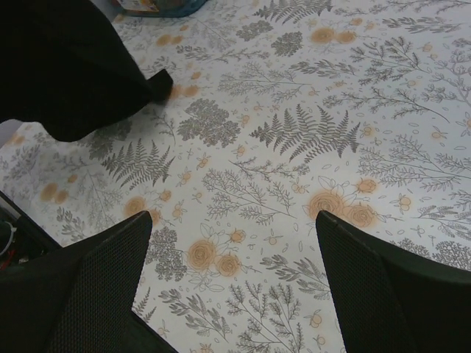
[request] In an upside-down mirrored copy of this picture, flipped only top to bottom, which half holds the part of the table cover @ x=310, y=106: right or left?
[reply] Right
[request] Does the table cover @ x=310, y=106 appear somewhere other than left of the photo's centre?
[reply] Yes
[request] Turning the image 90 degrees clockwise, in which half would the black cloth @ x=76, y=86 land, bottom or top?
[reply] Top
